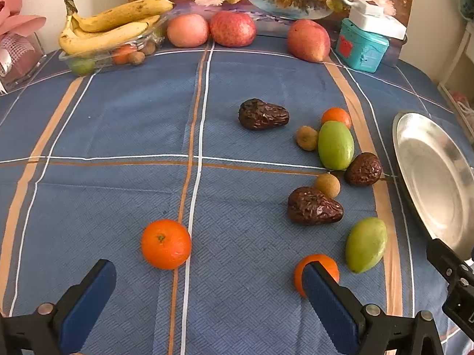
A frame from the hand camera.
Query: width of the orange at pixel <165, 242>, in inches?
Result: 1.5 inches
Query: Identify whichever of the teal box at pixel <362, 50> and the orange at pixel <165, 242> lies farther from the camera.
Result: the teal box
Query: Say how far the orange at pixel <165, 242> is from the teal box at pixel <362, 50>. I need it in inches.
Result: 16.5 inches
